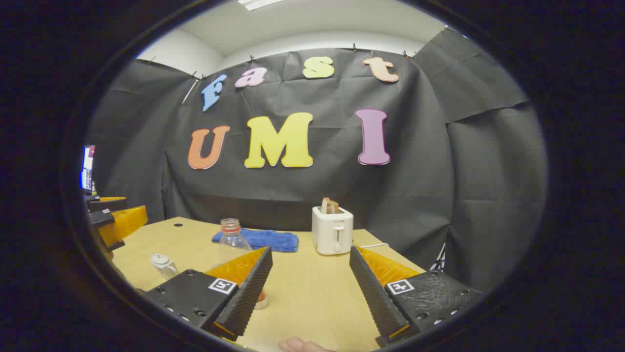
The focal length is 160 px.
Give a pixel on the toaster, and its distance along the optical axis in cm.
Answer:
[332, 230], 47.4 cm

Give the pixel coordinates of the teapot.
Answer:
(164, 265)

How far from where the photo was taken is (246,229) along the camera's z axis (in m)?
0.716

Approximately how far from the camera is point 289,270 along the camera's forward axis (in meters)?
0.383

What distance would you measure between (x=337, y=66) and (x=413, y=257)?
129.0 centimetres

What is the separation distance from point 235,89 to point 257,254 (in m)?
1.165

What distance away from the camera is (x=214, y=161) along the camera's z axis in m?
0.771

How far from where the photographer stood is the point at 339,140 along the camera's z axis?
0.689 metres

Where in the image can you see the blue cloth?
[259,239]

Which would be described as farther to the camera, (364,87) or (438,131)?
(364,87)

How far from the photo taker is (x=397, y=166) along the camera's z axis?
0.628 m

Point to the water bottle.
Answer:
(231,239)

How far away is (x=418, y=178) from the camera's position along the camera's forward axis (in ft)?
1.923

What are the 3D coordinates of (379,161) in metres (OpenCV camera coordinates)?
(0.285, -0.094, 0.634)

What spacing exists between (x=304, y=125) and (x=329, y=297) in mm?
770

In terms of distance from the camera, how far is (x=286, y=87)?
0.764m

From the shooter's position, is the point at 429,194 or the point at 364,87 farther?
the point at 364,87

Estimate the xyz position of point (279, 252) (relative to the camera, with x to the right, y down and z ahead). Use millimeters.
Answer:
(-129, 302, 513)

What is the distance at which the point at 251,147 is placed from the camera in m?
0.755

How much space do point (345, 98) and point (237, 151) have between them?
66.5 centimetres

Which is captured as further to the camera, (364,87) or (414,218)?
(364,87)
